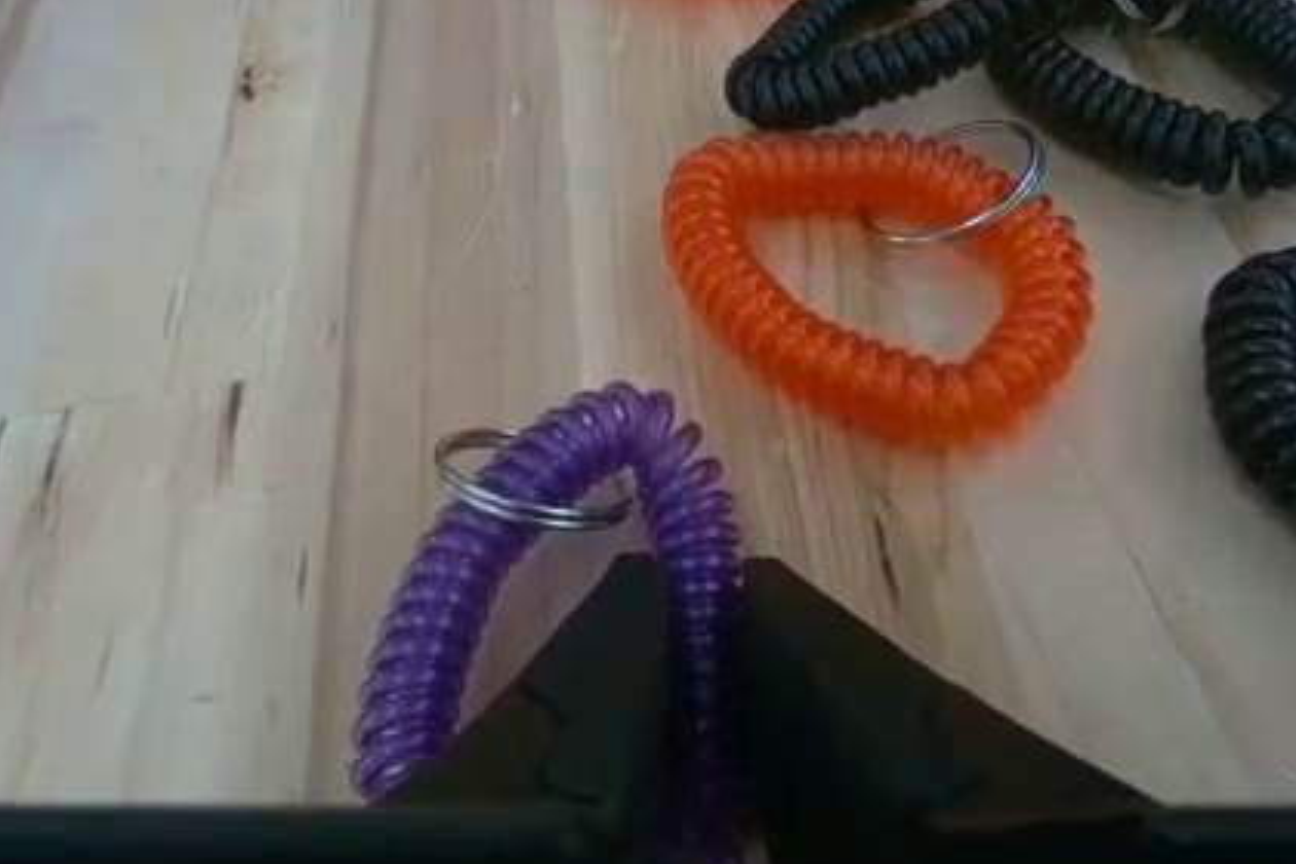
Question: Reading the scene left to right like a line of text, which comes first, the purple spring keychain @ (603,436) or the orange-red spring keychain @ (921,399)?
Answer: The purple spring keychain.

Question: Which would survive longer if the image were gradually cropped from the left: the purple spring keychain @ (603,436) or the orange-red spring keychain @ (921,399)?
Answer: The orange-red spring keychain.

